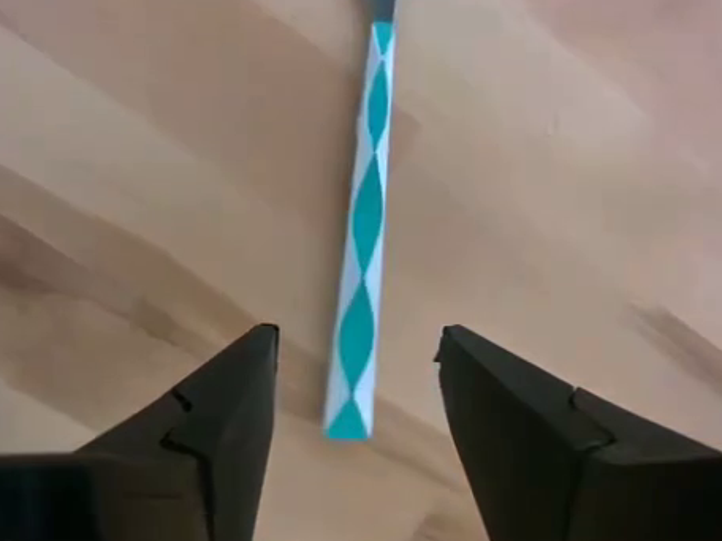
**If you measured straight from the spot at <190, 209> to the knife at <361, 234> with a ruler, what would you get?
A: 5 centimetres
B: 3 centimetres**
A: 5 centimetres

**Okay, the spot at <629, 386> versus the knife at <361, 234>: which one's closer to the camera?
A: the knife at <361, 234>
B: the spot at <629, 386>**
A: the knife at <361, 234>

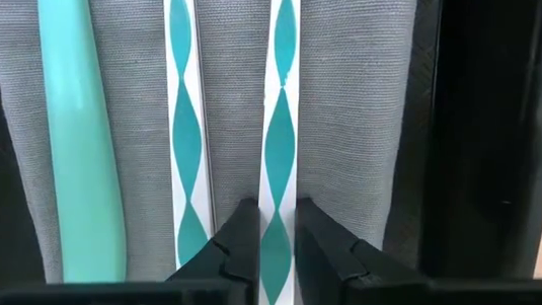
**If you measured straight from the twin handle at <182, 111> to the woven grey napkin at <344, 100> with a ruler, what would you get?
A: 4 centimetres
B: 2 centimetres**
A: 4 centimetres

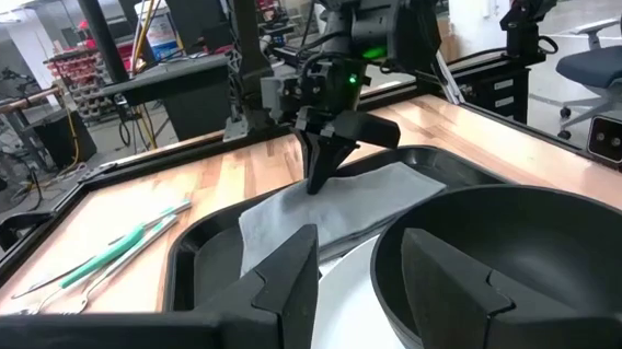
**If you measured straight from the spot at <218, 139> to the bowl at <544, 251> with a ruler, what would you get?
A: 199 centimetres
B: 37 centimetres
C: 65 centimetres
D: 114 centimetres**
C: 65 centimetres

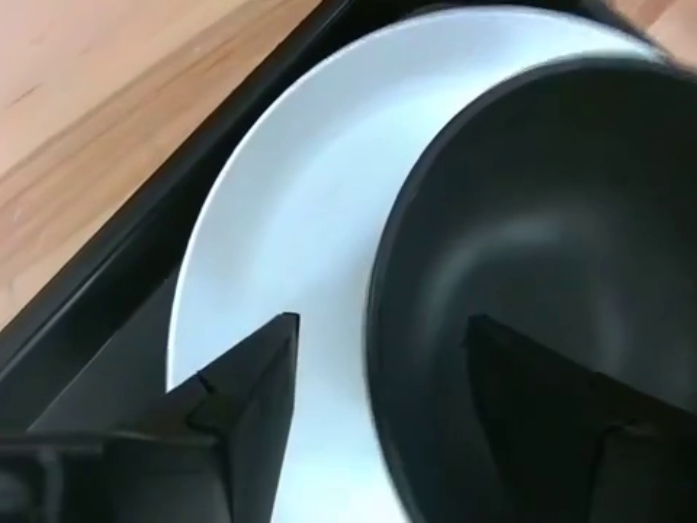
**If you measured straight from the spot at <2, 199> to the spot at <601, 339> with a ruler, what would you get?
A: 10 centimetres
B: 20 centimetres**
B: 20 centimetres

